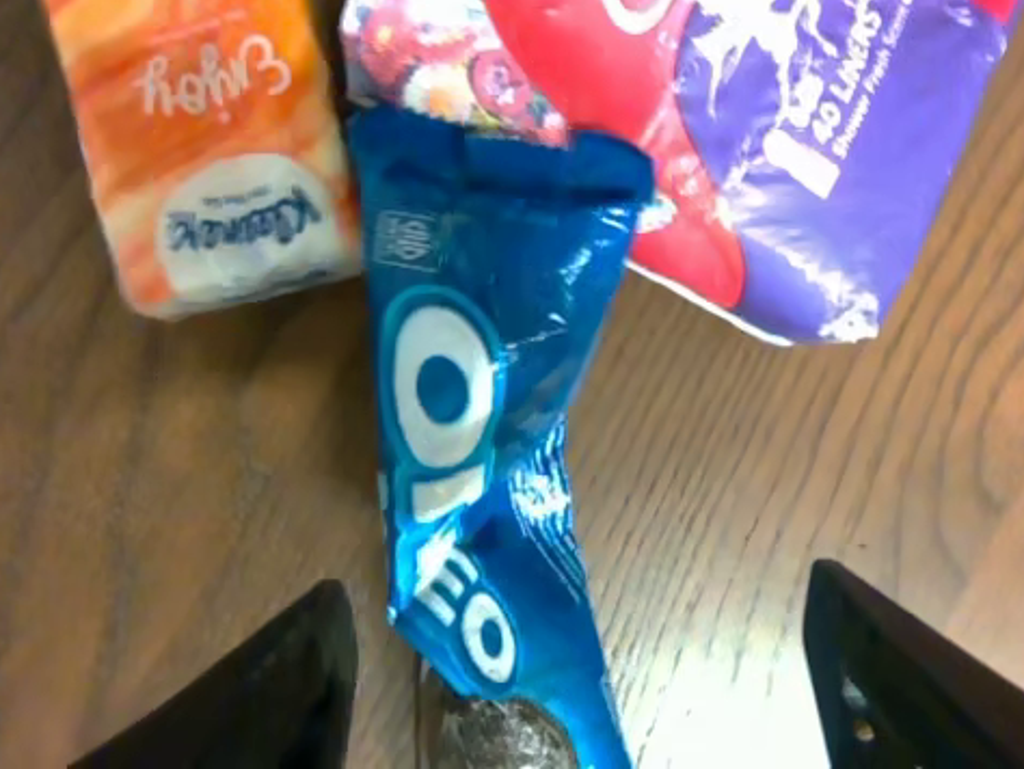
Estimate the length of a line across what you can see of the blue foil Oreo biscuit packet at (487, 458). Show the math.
Physical span ≈ 11.1 cm
Opposite edges: (478, 696), (501, 139)
Span in pixels = √((501 − 478)² + (696 − 139)²) = 557 px
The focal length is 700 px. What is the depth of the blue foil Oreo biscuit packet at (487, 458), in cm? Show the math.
Depth = focal length × physical span ÷ span in pixels = 700 × 11.1 ÷ 557 = 13.9 cm
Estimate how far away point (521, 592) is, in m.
0.150
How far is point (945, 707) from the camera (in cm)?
6.3
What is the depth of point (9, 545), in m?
0.163
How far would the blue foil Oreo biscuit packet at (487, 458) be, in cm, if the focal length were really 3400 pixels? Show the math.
Depth = focal length × physical span ÷ span in pixels = 3400 × 11.1 ÷ 557 = 67.8 cm
